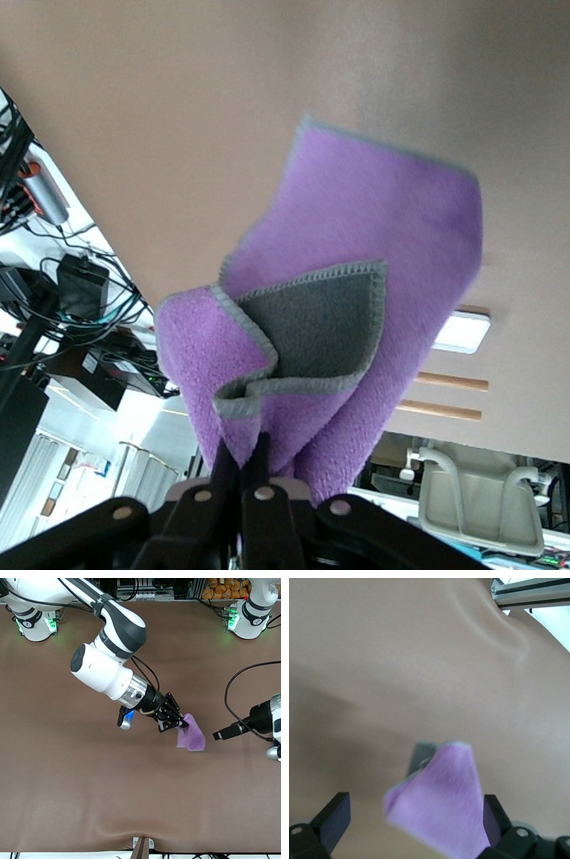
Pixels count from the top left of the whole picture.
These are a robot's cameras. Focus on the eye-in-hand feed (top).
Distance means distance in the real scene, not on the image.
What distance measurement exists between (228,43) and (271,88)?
0.052 metres

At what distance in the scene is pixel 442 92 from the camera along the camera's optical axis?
378 millimetres

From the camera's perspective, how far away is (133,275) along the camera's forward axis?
749mm

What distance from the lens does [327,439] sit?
0.163 metres

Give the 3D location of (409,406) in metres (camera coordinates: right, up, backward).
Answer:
(0.238, -0.232, -0.877)

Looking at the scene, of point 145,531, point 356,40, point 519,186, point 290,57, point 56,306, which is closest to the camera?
point 145,531

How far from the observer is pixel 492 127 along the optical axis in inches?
15.42

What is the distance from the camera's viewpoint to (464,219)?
0.670 feet

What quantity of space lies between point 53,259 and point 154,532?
0.784 metres

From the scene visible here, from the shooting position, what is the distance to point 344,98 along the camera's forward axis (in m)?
0.404

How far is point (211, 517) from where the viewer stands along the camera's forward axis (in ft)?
0.353

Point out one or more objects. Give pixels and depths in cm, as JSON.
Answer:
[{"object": "towel", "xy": [369, 238], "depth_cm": 19.8}]

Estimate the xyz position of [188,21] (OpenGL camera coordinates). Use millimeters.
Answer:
(-80, 219, -378)

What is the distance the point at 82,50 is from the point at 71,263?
439mm

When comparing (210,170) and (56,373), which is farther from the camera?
(56,373)

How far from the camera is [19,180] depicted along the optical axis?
583 mm

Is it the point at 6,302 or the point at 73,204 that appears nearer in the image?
the point at 73,204

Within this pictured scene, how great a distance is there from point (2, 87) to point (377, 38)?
39.6 centimetres
